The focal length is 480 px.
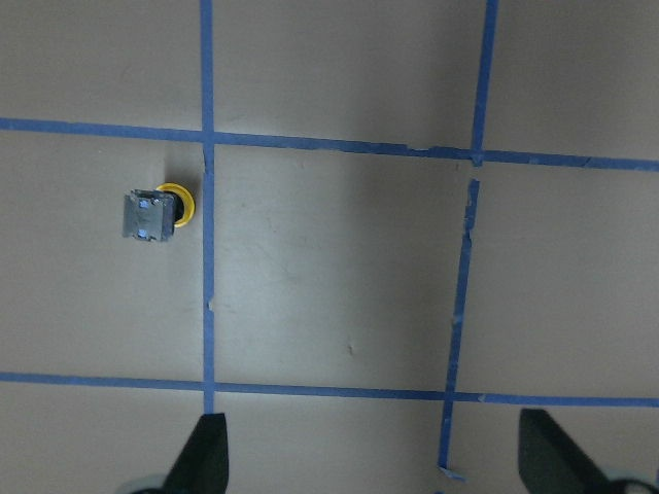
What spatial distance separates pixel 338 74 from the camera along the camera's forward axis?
41.3cm

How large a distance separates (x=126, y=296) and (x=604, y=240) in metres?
0.456

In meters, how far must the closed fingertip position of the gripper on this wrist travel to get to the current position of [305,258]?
0.294

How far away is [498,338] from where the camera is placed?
47.2 cm

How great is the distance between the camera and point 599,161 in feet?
1.428

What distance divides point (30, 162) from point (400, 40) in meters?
0.340

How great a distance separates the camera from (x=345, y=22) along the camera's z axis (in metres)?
0.403

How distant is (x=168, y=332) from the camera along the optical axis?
1.510 feet

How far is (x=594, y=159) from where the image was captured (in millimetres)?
435

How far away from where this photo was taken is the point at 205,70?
40.9 cm

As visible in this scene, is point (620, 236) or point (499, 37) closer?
point (499, 37)

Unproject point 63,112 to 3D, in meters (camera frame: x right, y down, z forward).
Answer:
(-0.233, -0.118, 0.413)

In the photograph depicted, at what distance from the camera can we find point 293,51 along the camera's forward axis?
1.337 feet

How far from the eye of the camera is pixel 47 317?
0.453 metres

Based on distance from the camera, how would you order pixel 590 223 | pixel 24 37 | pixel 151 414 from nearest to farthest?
pixel 24 37
pixel 590 223
pixel 151 414

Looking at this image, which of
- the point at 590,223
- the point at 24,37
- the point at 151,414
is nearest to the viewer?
the point at 24,37

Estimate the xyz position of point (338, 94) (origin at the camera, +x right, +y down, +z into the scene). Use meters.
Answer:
(0.005, -0.135, 0.416)

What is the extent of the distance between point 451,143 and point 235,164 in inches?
7.65

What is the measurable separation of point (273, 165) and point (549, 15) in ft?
0.882

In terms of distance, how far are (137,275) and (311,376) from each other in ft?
0.634

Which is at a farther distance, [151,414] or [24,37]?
[151,414]

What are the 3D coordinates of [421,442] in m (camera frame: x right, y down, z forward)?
(0.093, 0.200, 0.495)

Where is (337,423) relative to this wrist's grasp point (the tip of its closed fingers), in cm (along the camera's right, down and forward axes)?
(-0.7, 12.1, 32.7)

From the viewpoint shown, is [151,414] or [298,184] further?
[151,414]

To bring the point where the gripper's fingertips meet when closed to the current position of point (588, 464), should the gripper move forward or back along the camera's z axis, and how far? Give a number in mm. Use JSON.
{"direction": "back", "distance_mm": 48}

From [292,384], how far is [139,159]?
258 millimetres

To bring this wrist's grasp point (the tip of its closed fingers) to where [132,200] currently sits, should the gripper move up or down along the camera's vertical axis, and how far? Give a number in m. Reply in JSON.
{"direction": "up", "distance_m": 0.094}
